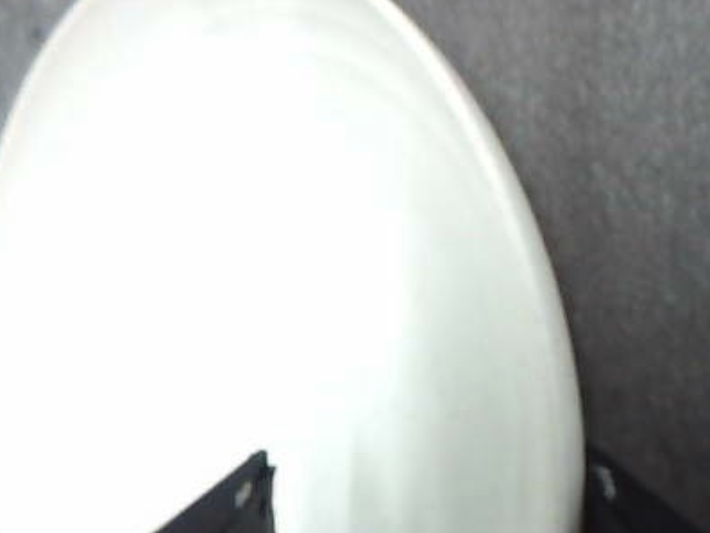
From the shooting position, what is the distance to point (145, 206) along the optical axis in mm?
224

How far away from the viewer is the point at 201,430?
0.710 ft

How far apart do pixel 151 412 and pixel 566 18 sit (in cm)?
15.2

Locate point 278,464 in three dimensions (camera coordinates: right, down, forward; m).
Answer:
(-0.018, 0.047, 0.193)

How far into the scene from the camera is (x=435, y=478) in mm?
156

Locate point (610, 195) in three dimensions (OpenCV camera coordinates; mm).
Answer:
(46, -13, 142)

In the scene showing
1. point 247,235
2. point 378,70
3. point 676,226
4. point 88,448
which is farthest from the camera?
point 88,448

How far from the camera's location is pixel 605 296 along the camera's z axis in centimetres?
14.3

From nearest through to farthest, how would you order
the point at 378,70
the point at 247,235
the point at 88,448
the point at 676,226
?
the point at 676,226 < the point at 378,70 < the point at 247,235 < the point at 88,448

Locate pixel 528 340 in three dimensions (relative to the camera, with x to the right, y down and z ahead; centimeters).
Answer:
(3.1, 1.3, 14.2)

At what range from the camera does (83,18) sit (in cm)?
21.0

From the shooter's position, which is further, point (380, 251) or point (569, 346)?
point (380, 251)

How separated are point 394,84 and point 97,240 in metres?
0.113

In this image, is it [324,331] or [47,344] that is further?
[47,344]

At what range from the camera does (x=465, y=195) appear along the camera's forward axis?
5.94 inches

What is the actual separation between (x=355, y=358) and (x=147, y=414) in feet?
0.276

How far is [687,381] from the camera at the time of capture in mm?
133

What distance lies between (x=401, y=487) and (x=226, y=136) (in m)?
0.093

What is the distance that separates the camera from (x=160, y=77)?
0.672 ft

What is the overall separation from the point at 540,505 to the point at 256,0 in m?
0.118

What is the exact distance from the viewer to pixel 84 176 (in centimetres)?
23.0

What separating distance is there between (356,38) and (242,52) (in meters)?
0.033

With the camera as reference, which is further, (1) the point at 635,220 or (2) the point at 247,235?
(2) the point at 247,235
